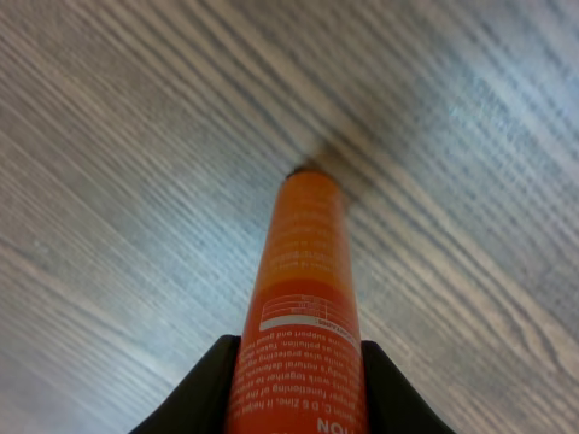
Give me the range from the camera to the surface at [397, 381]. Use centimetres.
Around 7.0 cm
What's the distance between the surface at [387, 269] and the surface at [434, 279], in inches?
Around 0.8 in
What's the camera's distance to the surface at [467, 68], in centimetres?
Around 13.0 cm
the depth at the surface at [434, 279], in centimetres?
Around 16.4 cm
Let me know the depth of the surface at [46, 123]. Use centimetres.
Around 17.0 cm
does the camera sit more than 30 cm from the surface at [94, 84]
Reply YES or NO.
NO
